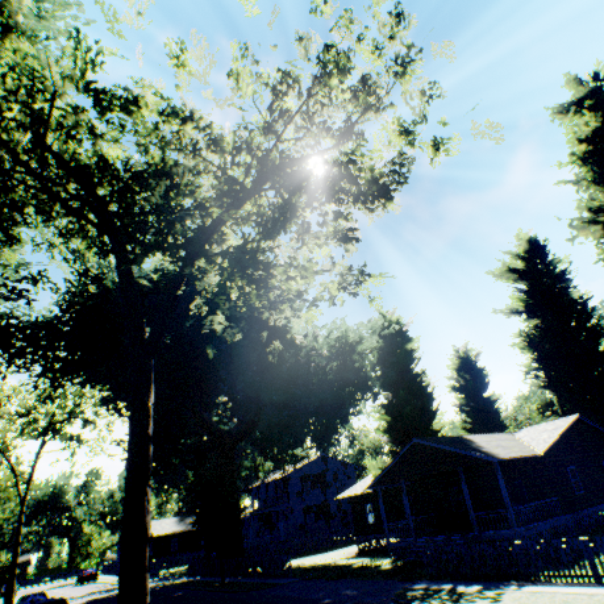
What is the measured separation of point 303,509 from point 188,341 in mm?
27415

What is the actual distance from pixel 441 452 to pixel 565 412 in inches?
626

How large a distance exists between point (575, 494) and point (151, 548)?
7055 centimetres

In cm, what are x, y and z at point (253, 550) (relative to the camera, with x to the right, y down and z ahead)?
(-458, 2429, 4162)

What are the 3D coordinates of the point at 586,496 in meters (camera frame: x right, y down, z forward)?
(17.80, 12.24, 24.54)

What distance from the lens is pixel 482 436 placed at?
28.8 meters

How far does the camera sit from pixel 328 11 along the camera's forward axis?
9.57 meters

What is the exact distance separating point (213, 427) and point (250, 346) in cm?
1089

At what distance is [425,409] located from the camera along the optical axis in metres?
36.9

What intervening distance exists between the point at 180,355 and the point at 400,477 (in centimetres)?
1888

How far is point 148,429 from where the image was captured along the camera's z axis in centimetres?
787

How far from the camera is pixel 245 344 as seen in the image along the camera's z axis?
33.5 meters

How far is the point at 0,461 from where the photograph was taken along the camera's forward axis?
5023 cm

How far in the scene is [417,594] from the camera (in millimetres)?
15296

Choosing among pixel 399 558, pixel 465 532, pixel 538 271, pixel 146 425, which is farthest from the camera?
pixel 538 271

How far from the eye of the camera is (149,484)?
7488 millimetres

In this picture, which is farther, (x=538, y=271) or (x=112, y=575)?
(x=112, y=575)

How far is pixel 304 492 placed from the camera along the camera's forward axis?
168ft

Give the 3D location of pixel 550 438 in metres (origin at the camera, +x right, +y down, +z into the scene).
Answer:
(15.64, 8.64, 24.89)

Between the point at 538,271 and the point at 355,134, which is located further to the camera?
the point at 538,271

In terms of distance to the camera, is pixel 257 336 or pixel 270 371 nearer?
pixel 270 371

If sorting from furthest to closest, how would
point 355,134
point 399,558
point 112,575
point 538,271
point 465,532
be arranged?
point 112,575 → point 538,271 → point 399,558 → point 465,532 → point 355,134

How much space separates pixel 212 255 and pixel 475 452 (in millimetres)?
20270
